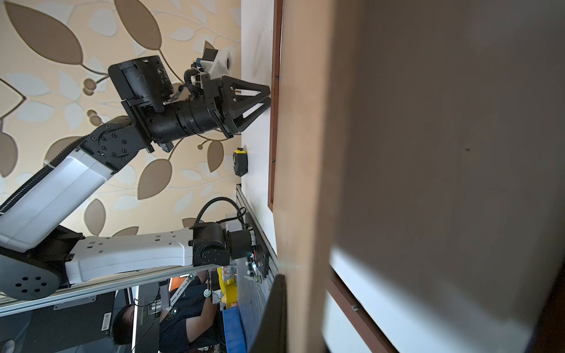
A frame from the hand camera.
<question>Kindly provide the distance between the surface at x=221, y=229 and the blue bin located at x=234, y=331. Answer in centimetres. A rough figure will do.</question>
<answer>51</answer>
<question>What is the distance between the surface at x=472, y=99 and the surface at x=169, y=84, measured point to point (centimetres)? A rough figure will do.</question>
<answer>37</answer>
<question>Who is nearer to the camera, the surface at x=221, y=229 or the blue bin located at x=234, y=331?</question>
<answer>surface at x=221, y=229</answer>
<question>Okay, the surface at x=66, y=43 versus the surface at x=151, y=74: which one's closer to the camera?</question>
<answer>surface at x=151, y=74</answer>
<question>Can you estimate how far the surface at x=199, y=124 is from the surface at x=56, y=149 (centimetres)? A rough figure will do.</question>
<answer>56</answer>
